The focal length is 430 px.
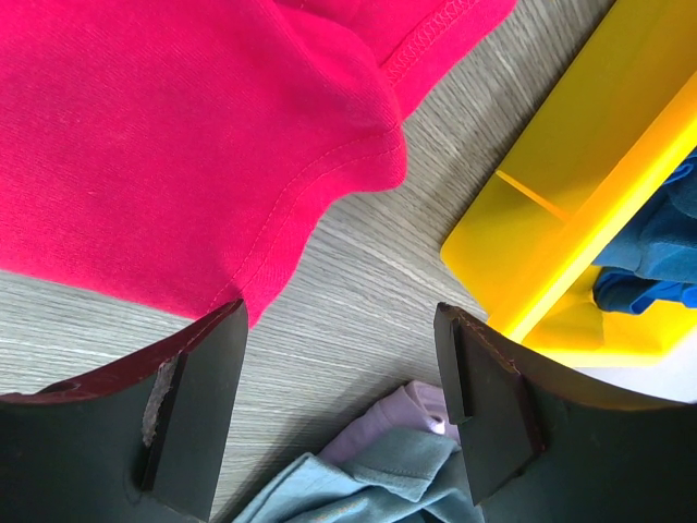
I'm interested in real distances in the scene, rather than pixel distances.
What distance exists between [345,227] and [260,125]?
0.06 m

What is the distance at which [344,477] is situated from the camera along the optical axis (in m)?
0.23

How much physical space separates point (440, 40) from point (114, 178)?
106mm

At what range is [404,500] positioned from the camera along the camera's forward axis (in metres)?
0.23

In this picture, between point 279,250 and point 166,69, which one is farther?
point 279,250

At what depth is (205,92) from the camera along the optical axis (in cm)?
10.8

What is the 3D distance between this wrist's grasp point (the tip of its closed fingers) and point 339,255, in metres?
0.04

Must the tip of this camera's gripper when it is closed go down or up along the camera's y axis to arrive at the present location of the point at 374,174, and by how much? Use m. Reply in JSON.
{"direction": "up", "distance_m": 0.046}

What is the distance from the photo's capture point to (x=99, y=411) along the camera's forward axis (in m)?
0.06

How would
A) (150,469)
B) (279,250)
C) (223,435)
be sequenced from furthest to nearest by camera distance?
(279,250) > (223,435) > (150,469)

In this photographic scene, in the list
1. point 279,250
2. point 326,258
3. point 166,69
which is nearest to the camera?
point 166,69

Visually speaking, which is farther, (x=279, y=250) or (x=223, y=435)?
(x=279, y=250)

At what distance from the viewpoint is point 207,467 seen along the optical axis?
110mm

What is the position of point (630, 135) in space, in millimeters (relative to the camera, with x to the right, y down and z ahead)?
(95, -43, 144)

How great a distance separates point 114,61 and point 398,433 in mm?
220

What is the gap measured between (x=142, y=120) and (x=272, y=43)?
0.04 meters

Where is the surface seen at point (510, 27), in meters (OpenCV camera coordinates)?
(0.057, -0.083, 0.150)

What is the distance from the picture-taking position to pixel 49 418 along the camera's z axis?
0.171 feet

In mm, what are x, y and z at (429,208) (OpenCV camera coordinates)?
(35, -23, 189)

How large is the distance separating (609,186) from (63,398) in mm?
156

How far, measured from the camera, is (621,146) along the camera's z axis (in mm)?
145

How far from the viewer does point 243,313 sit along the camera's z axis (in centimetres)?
14.4

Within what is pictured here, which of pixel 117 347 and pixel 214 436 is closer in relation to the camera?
pixel 214 436

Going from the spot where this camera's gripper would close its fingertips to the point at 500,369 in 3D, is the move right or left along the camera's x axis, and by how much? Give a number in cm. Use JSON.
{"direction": "right", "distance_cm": 3.5}

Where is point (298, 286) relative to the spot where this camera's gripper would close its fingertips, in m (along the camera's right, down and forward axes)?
(-0.019, -0.007, 0.031)

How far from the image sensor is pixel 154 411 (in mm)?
80

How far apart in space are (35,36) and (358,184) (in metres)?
0.09
